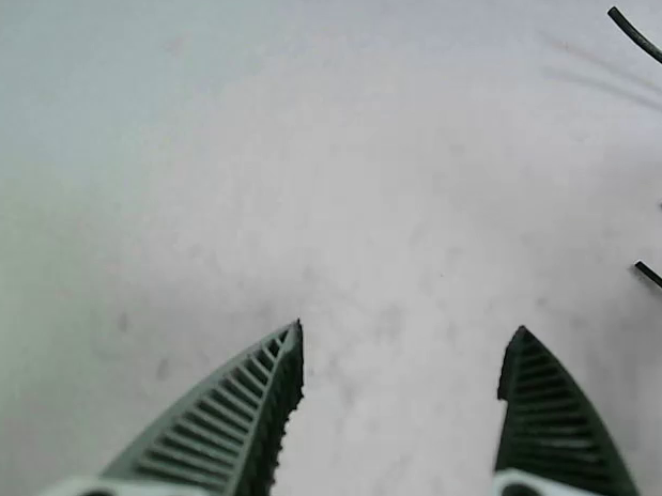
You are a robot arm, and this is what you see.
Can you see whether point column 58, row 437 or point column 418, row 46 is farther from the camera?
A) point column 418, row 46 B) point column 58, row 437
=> A
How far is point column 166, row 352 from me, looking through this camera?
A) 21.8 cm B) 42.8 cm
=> A
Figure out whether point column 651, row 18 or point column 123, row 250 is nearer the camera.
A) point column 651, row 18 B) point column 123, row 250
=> B
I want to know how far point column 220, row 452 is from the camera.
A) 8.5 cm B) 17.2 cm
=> A
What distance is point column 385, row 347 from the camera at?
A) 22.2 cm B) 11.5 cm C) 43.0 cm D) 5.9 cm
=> A
